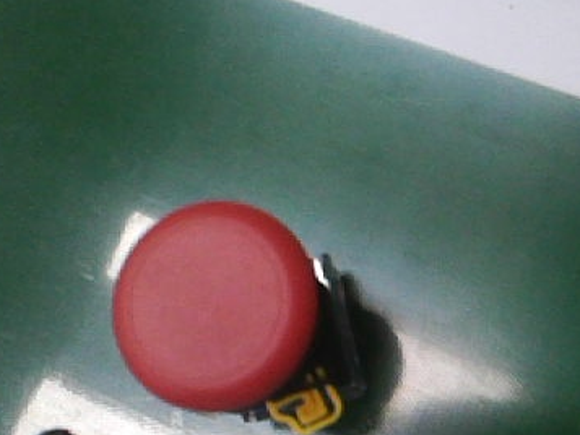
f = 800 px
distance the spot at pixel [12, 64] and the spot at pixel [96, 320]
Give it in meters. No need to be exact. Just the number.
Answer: 0.09
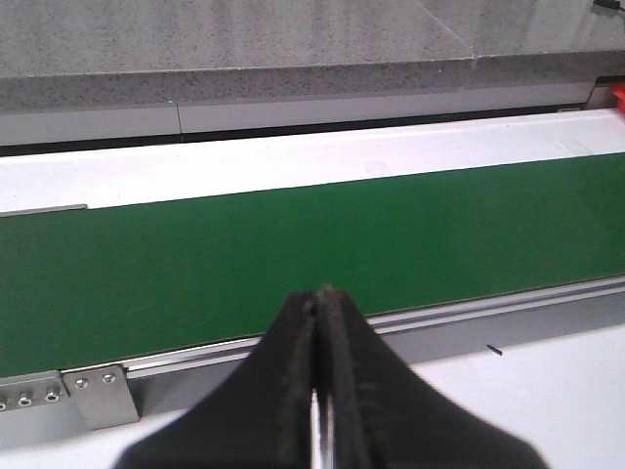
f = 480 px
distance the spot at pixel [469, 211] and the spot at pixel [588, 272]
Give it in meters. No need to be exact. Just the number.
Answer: 0.10
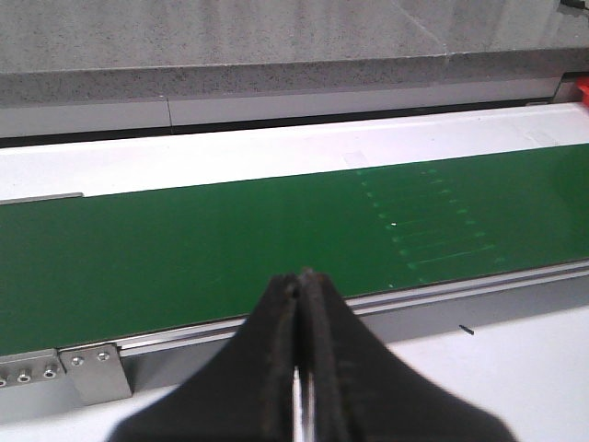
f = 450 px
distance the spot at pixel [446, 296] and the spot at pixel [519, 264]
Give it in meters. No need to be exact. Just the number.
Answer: 0.06
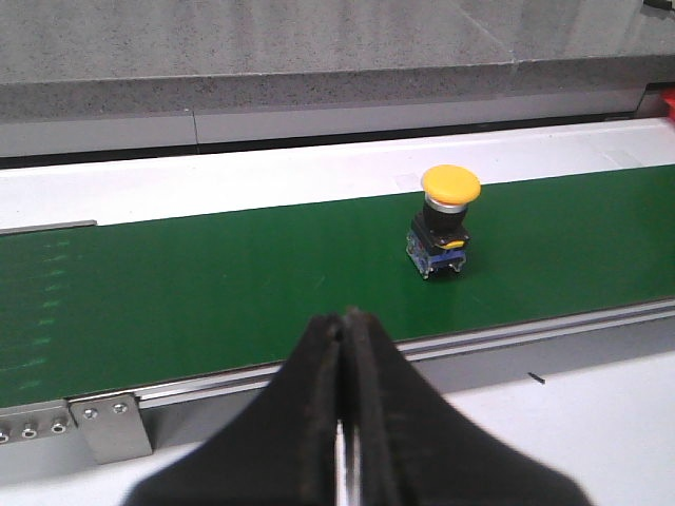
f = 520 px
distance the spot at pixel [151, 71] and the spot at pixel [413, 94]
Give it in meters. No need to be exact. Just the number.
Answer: 0.29
